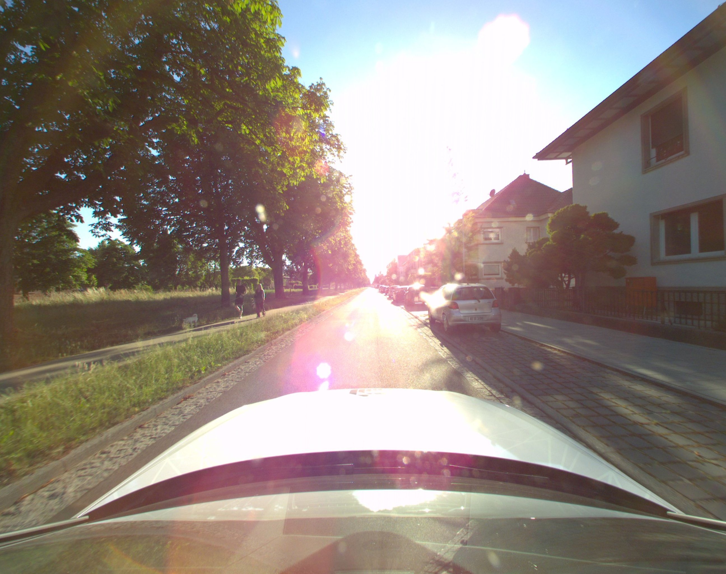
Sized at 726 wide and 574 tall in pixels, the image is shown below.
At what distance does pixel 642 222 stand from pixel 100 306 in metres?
25.0

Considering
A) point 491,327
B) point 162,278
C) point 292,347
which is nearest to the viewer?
point 292,347

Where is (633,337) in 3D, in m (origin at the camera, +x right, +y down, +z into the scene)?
(6.24, 1.19, 6.38)

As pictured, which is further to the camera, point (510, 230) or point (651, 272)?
point (510, 230)

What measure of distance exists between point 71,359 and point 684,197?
1639 centimetres

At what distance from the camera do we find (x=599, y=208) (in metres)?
11.3

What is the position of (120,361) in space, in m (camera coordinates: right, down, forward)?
(-4.38, 1.32, 4.79)

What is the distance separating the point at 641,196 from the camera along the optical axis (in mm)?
9565

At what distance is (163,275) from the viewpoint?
45.3 metres

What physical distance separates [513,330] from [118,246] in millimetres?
47330

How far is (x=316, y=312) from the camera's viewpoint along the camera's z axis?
47.7 feet

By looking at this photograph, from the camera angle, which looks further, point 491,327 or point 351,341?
point 491,327

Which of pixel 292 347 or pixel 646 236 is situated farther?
pixel 646 236

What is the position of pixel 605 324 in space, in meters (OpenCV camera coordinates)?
(6.71, 1.09, 7.66)

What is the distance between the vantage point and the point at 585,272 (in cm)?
1017

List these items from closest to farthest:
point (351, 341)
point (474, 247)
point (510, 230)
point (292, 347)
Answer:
point (292, 347)
point (351, 341)
point (474, 247)
point (510, 230)

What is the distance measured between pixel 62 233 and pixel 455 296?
13.0m

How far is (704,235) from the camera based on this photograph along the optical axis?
9523 millimetres

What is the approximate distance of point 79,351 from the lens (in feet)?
20.2

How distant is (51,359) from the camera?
5.64 m

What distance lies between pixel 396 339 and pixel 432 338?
3.45 ft

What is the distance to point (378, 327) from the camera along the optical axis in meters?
9.54

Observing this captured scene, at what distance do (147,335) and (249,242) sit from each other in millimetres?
16601
